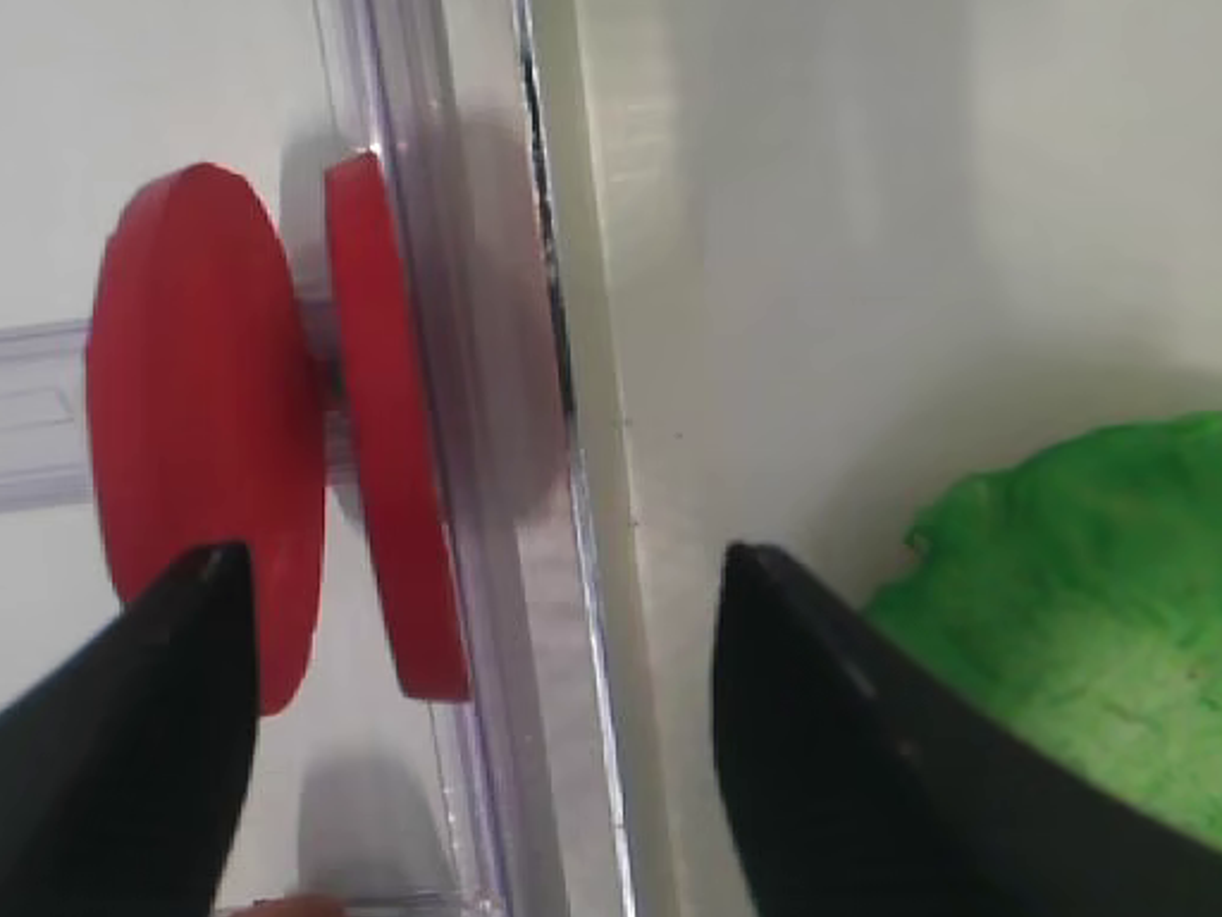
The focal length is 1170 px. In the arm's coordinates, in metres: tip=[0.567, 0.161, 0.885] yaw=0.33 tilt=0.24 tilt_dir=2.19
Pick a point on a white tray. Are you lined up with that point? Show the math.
White tray: at (784, 161)
Going straight down, the gripper lands at: (514, 395)
Offset right in the picture ≈ 0.047 m
Offset up in the picture ≈ 0.043 m
Picture right, in the arm's axes = (cos(yaw), sin(yaw)) = (cos(0.33), sin(0.33)) = (0.946, 0.324)
Picture up, in the arm's axes = (-sin(yaw), cos(yaw)) = (-0.324, 0.946)
Move = offset right · picture right + offset up · picture up = 0.047 · (0.946, 0.324) + 0.043 · (-0.324, 0.946) = (0.031, 0.056) m
Goal = tip + move = (0.567, 0.161) + (0.031, 0.056) = (0.598, 0.217) m
Distance to move = √(0.031² + 0.056²) = 0.064 m
Lined up (within 0.02 m)? 0.064 ≥ 0.02, so no
